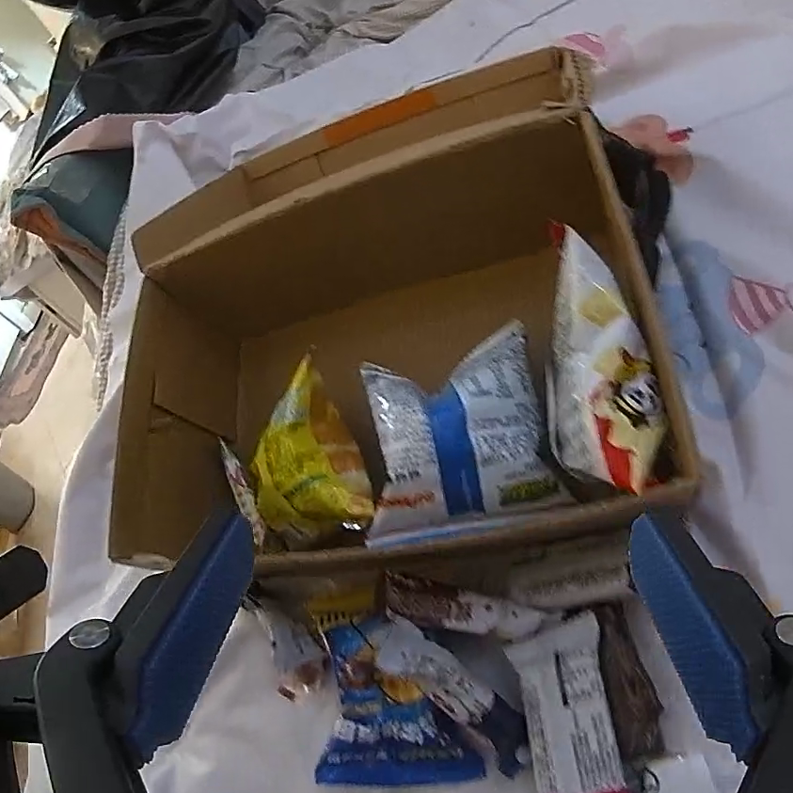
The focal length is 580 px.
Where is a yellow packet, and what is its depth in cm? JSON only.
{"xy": [310, 473], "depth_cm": 28.5}
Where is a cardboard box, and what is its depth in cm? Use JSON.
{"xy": [388, 235], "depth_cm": 32.6}
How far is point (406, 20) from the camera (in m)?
0.798
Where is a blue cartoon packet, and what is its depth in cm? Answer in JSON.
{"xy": [388, 737], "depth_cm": 21.6}
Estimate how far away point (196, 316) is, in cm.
36.9
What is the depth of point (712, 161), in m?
0.352
